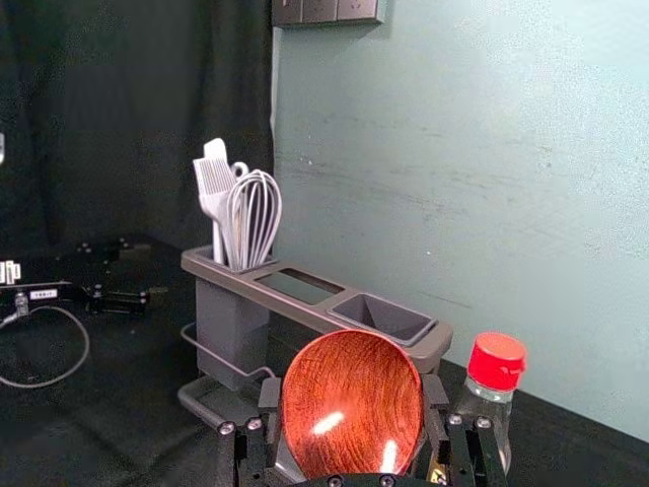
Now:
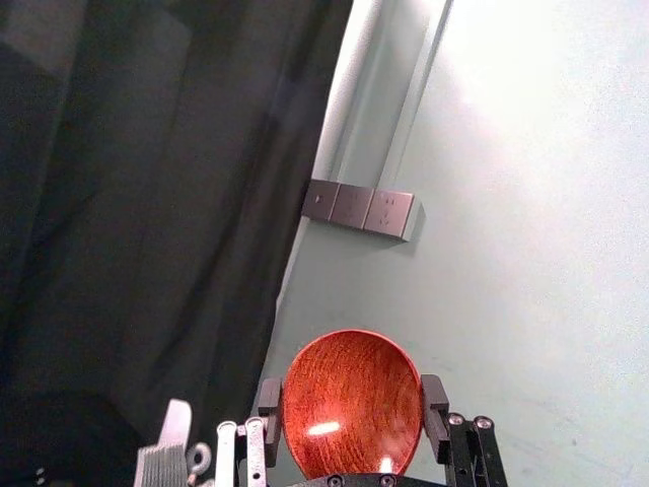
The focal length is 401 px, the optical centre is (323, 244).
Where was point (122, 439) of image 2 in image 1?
[172, 255]
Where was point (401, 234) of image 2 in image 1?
[374, 15]
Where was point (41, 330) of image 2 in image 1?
[68, 183]
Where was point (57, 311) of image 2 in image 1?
[75, 164]
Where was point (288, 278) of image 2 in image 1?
[275, 96]
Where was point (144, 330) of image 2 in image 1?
[158, 169]
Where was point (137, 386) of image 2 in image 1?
[168, 220]
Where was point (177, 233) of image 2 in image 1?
[157, 67]
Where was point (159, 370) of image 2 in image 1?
[183, 204]
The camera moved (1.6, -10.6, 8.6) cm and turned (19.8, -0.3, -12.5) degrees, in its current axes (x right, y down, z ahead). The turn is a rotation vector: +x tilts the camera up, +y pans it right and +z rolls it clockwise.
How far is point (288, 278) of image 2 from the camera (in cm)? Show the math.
In image 1: (275, 96)
Lens distortion: small
With the camera's turn undone = (275, 96) rotated by (-19.8, 0.3, 12.5) degrees = (297, 234)
Disparity in y = 234 - 278 = -44 px
Pixels from centre = 234 - 244 = -10 px
Depth = (focal length × move down - pixels from centre × move ahead) / disparity = (401 × (-10.6) - (-10) × 8.6) / (-44) = (-4250.6 - (-86)) / (-44) = -4164.6 / (-44) = 94.7 cm
